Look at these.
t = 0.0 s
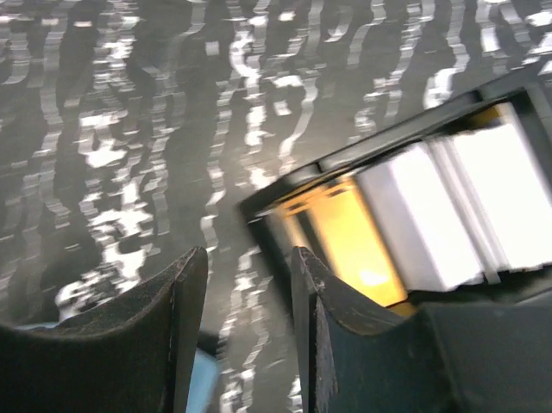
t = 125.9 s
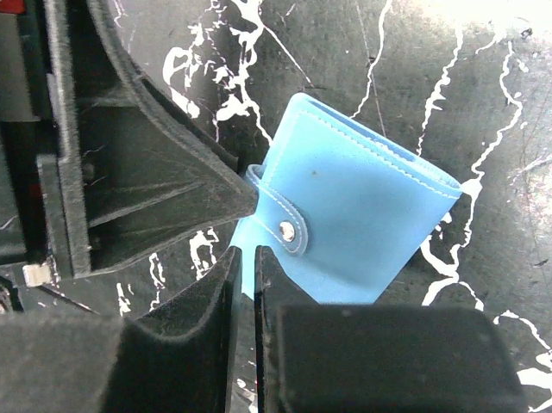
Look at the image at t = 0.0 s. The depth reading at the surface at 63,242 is 11.2 in.
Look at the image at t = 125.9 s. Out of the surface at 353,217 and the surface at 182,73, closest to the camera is the surface at 353,217.
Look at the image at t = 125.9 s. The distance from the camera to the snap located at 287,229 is 6.6 in.
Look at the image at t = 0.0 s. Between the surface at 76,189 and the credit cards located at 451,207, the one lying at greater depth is the surface at 76,189.
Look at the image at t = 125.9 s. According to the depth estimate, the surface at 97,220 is 4.7 in from the camera.
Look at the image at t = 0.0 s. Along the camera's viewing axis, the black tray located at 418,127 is 7.7 in out.
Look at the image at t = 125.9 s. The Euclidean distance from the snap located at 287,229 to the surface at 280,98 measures 2.4 in.
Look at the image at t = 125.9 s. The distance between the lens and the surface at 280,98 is 6.7 in.
